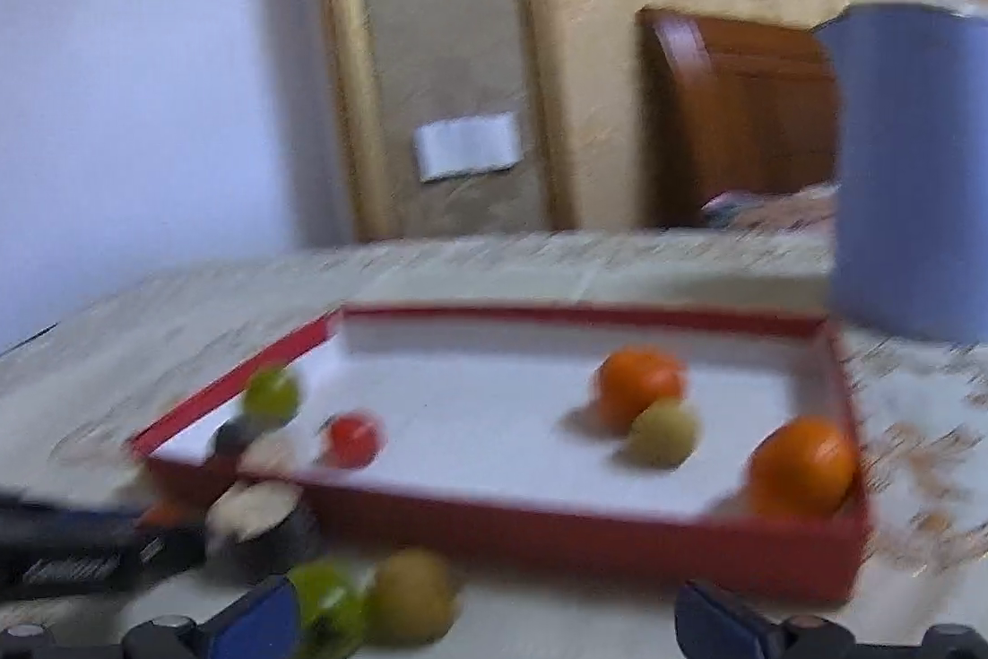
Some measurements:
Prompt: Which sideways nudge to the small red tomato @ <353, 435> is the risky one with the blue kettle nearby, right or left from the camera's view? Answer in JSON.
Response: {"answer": "right"}

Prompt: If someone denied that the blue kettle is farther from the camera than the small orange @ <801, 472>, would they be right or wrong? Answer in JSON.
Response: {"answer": "wrong"}

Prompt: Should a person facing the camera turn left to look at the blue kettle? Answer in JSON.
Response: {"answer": "yes"}

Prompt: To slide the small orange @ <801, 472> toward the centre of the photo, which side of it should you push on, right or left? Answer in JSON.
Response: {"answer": "right"}

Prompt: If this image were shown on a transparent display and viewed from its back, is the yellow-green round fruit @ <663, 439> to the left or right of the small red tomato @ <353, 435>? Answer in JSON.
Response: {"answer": "left"}

